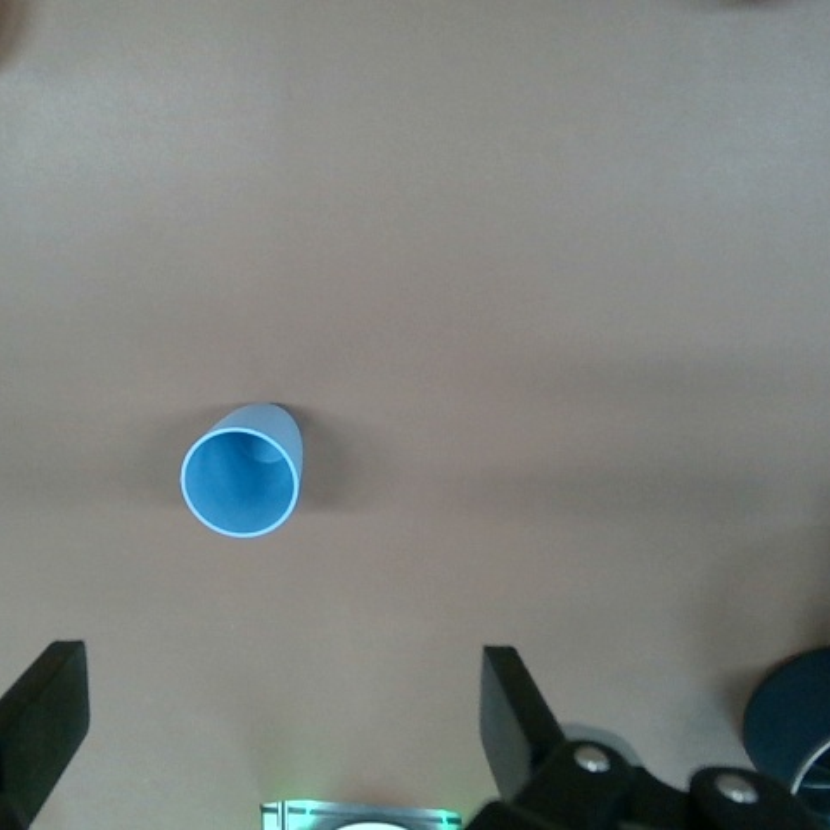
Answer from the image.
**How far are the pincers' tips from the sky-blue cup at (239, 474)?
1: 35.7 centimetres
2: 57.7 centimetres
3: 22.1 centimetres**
1

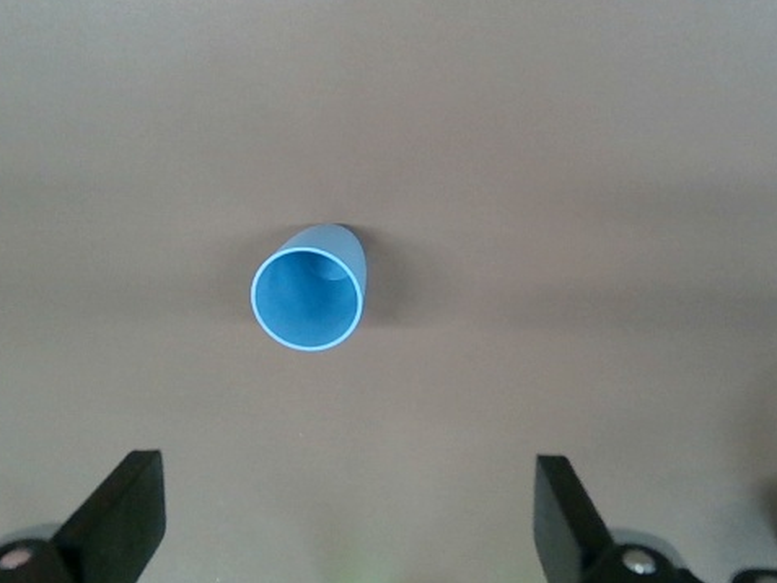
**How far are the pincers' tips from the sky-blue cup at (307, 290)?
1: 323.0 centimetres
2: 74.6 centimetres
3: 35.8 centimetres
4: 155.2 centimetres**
3

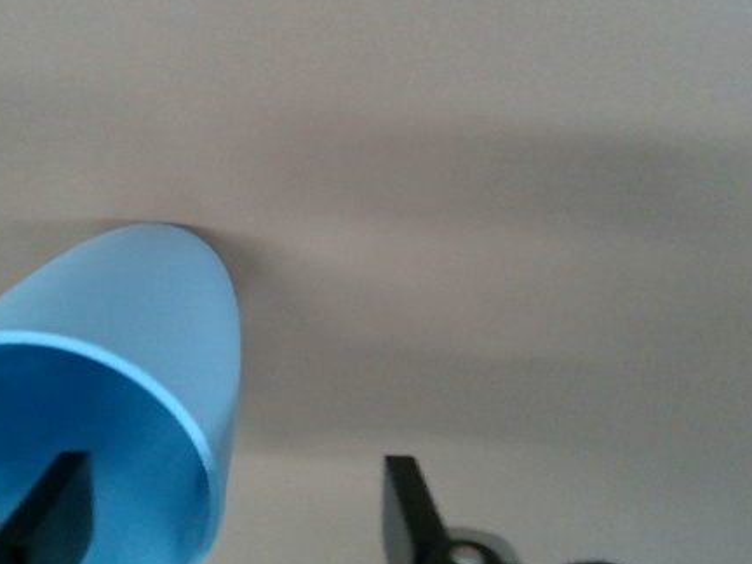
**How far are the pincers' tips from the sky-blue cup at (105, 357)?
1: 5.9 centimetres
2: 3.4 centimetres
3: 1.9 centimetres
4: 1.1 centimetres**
1

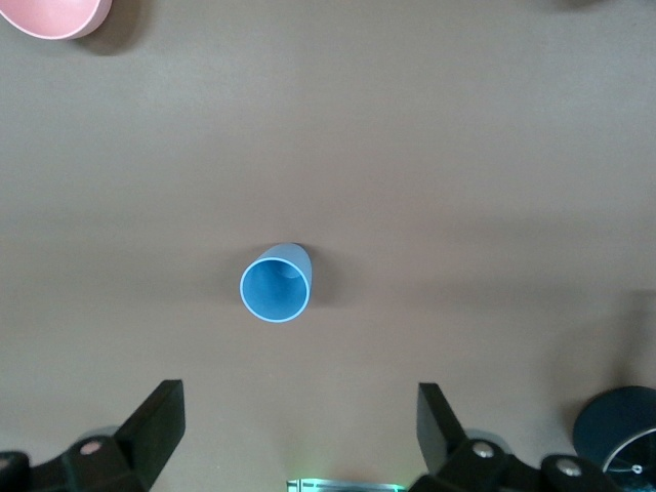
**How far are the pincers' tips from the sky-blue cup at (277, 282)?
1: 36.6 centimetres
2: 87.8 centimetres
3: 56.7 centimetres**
1

